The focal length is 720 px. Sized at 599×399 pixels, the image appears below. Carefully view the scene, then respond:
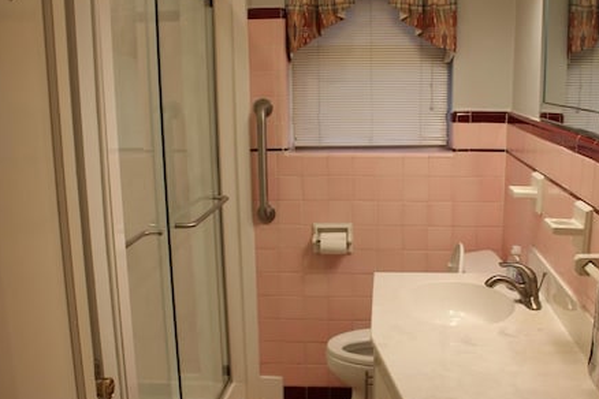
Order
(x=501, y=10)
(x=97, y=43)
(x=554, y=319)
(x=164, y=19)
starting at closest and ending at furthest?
1. (x=97, y=43)
2. (x=554, y=319)
3. (x=164, y=19)
4. (x=501, y=10)

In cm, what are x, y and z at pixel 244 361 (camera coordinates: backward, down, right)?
(-333, 75, -26)

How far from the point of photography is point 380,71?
3.20 m

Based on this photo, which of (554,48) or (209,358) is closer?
(554,48)

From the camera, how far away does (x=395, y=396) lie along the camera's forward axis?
164 cm

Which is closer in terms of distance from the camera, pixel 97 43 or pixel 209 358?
pixel 97 43

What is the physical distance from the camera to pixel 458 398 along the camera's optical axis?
5.01ft

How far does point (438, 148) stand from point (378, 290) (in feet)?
3.71

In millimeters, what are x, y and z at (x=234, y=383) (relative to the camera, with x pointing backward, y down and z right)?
(-3349, 855, -301)

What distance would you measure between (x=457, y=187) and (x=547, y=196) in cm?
88

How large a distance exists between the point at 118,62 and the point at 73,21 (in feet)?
3.49

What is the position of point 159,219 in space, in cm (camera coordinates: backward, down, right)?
(-241, 7, -46)

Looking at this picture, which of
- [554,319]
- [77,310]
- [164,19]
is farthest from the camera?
[164,19]

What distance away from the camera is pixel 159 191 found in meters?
2.41

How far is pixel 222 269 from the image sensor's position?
3.23m

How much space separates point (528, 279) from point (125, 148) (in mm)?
1224

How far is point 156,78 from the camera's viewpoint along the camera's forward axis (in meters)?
2.42

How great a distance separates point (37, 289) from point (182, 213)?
1804mm

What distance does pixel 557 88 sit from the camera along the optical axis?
2.18 m

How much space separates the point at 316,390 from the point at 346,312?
0.41 metres

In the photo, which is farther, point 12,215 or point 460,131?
point 460,131

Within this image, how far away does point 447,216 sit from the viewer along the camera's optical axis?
3.12 metres

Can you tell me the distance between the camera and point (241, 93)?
3.09 metres
